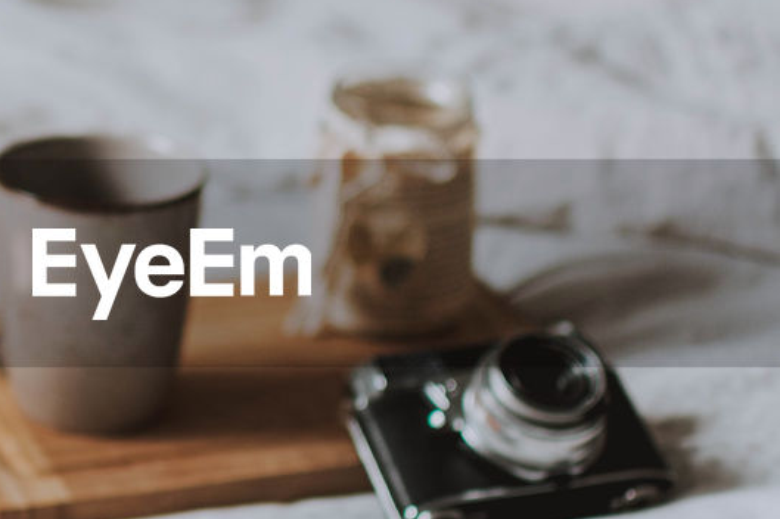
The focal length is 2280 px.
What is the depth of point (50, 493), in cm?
79.4
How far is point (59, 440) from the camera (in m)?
0.828
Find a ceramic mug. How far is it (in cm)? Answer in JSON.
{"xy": [65, 328], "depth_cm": 80.9}
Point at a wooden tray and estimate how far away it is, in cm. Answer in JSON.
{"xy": [168, 465], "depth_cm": 81.8}
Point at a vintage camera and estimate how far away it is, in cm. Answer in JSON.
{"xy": [503, 437], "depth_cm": 79.0}
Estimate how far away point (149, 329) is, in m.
0.813
